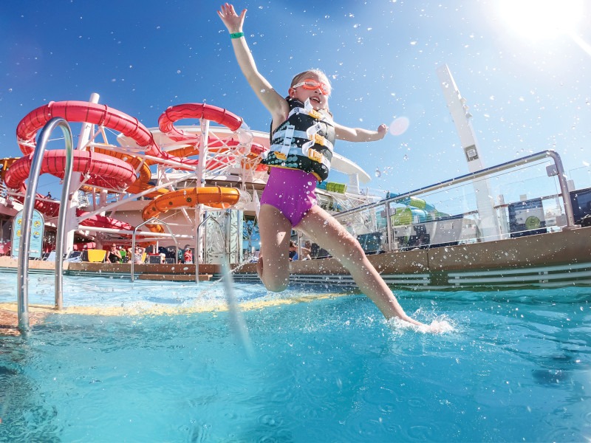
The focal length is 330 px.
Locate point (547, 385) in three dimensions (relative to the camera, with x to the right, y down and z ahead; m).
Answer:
(0.91, 0.59, 1.20)

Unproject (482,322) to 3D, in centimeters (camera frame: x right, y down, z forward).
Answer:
(128, 69, 227)

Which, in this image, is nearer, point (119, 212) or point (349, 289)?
point (349, 289)

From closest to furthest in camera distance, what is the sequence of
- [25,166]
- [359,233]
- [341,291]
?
1. [341,291]
2. [359,233]
3. [25,166]

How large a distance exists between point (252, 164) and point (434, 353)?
2248 cm

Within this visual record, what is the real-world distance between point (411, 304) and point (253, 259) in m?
9.68

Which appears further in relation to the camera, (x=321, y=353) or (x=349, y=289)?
(x=349, y=289)

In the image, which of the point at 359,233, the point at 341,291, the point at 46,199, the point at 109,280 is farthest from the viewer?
the point at 46,199

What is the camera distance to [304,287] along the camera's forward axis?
671 cm

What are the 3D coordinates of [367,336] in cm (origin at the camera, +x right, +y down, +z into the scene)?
(44, 70, 200)

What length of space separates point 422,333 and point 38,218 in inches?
126

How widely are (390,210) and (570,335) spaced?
4078 mm

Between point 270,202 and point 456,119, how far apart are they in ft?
30.3

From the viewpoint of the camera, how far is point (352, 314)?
290 centimetres

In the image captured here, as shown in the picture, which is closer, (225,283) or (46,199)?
(225,283)

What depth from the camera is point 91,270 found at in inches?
488

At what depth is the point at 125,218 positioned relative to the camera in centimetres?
2725

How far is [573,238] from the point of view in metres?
3.43

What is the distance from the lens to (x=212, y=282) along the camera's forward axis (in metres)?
9.10

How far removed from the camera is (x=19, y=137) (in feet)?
43.3

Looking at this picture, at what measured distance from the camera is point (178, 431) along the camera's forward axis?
39.3 inches

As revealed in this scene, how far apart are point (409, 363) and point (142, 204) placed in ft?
92.1

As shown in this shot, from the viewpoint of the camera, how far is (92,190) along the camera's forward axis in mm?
17797
